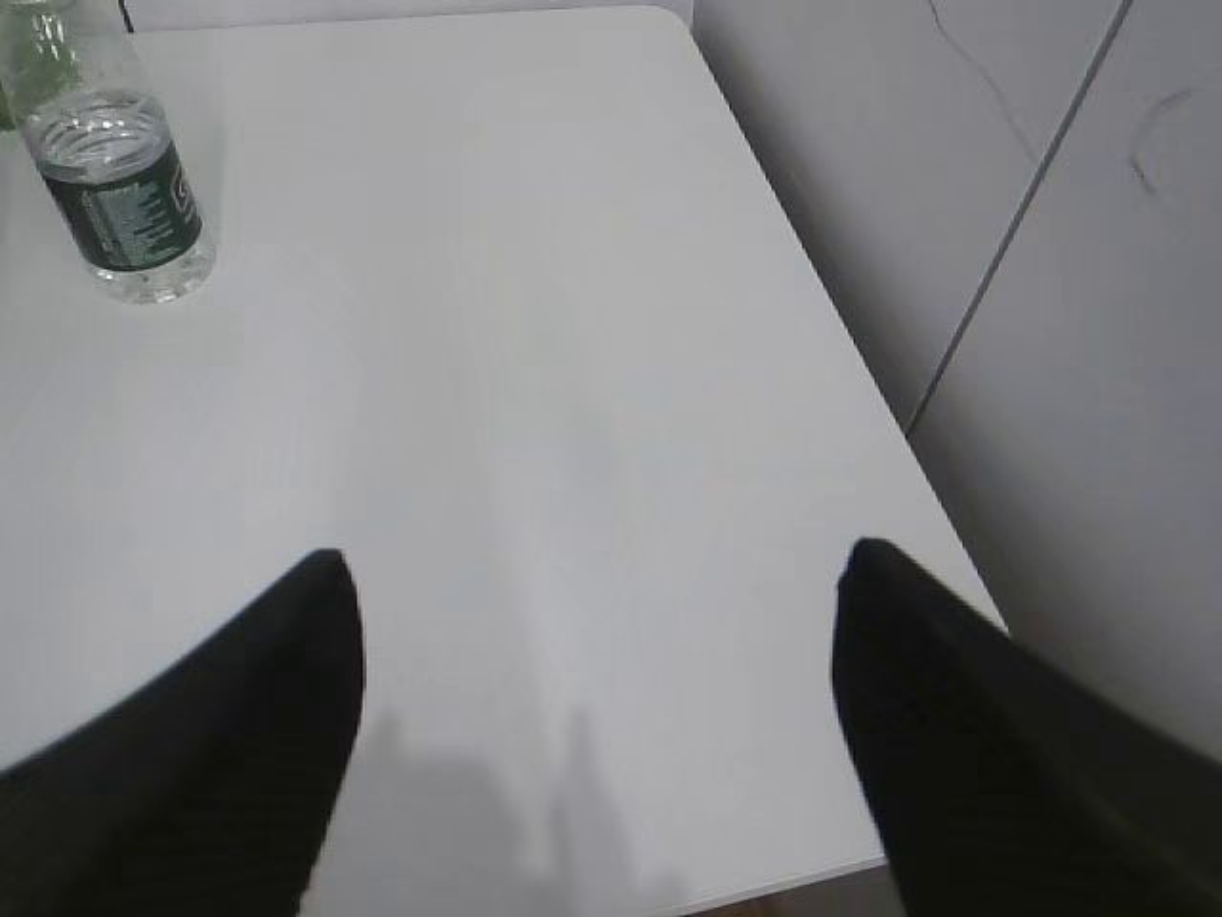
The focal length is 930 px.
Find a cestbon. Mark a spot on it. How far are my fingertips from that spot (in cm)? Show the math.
Where the fingertips would meet: pixel (606, 620), depth ≈ 12.1 cm
Cestbon: pixel (121, 182), depth ≈ 40.8 cm
Ahead = object depth − fingertip depth = 40.8 − 12.1 = 28.7 cm
Right of the fingertips ≈ -21.2 cm
Down from the fingertips ≈ -13.0 cm
Distance = √(ahead² + right² + down²) = √(28.7² + (-21.2)² + (-13.0)²) = 38.0 cm
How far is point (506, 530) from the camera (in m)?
0.39
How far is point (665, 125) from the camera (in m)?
0.57
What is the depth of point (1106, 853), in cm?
6.1
